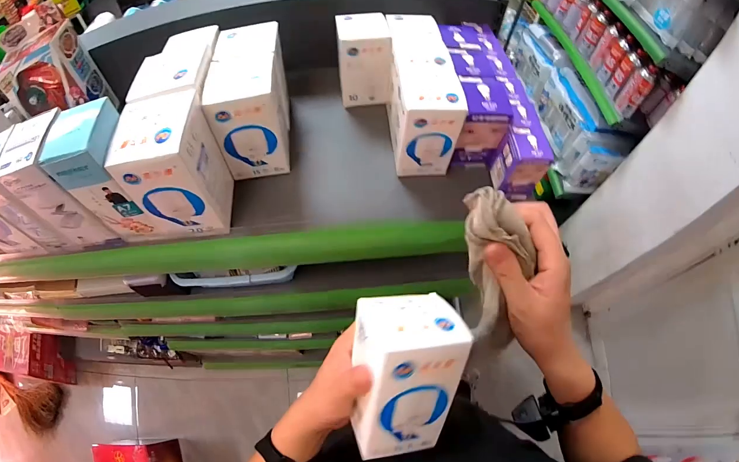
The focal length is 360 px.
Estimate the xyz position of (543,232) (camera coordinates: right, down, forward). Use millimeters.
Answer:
(150, 0, 288)

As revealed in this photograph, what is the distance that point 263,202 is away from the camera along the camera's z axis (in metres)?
0.429

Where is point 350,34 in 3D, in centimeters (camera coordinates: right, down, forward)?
(-2.2, -23.5, 38.8)

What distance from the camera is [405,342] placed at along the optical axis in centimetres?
24.2

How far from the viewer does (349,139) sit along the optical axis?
48.1 centimetres

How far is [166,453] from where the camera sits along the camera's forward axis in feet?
4.234

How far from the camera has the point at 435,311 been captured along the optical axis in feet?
0.897

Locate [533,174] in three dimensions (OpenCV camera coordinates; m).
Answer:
(0.182, -0.065, 0.373)

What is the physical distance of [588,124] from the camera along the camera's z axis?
1.132 m

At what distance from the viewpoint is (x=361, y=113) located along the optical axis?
0.486 m

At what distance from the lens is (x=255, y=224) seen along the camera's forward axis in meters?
0.420

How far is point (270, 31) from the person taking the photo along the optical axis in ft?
1.204

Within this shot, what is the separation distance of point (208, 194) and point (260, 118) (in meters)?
0.093
